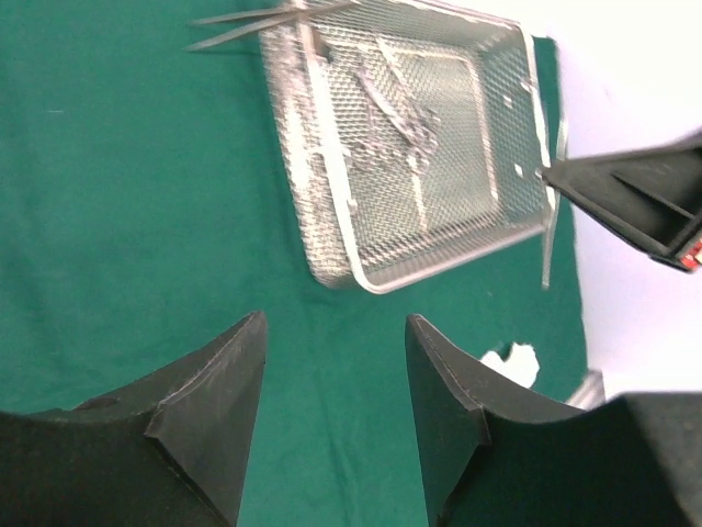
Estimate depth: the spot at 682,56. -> 60.6 centimetres
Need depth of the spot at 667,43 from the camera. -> 61.4 centimetres
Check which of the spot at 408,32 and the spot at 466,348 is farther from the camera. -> The spot at 466,348
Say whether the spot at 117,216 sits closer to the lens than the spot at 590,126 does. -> Yes
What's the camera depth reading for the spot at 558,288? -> 70.6 centimetres
